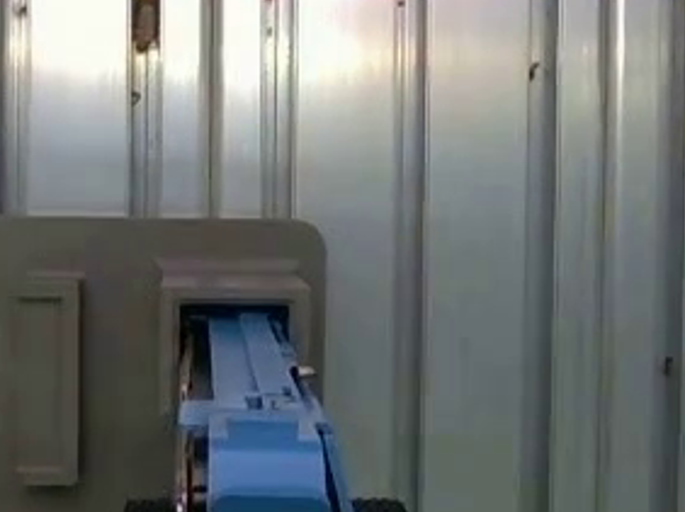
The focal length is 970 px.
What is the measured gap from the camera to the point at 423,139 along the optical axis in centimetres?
29.4

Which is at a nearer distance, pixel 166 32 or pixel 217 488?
pixel 217 488

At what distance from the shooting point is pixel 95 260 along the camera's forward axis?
0.895ft

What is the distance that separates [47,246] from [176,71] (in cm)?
6.4

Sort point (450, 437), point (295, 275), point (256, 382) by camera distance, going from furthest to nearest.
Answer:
point (450, 437), point (295, 275), point (256, 382)

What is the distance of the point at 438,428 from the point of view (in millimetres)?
302

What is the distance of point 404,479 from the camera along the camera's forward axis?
302 millimetres

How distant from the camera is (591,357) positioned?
12.10 inches

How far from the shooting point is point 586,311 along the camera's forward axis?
306 mm

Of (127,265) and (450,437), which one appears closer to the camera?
(127,265)

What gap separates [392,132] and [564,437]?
0.11 m

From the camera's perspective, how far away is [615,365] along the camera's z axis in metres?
0.31

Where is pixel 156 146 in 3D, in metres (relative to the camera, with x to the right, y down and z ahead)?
(-0.056, -0.033, 0.283)

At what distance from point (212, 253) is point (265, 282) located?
32 millimetres

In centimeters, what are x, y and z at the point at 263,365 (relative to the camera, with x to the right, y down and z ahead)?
(-1.6, 2.1, 18.7)

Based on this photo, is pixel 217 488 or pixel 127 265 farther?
pixel 127 265

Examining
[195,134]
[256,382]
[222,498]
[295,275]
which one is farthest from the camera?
[195,134]

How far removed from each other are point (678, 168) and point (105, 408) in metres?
0.18

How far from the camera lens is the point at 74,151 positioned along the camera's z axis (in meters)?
0.28

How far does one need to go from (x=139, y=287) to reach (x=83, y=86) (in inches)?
2.44

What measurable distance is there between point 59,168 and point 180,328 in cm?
6.9

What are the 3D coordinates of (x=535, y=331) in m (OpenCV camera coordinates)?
(0.057, 0.022, 0.305)

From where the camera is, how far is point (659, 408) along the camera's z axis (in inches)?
12.46
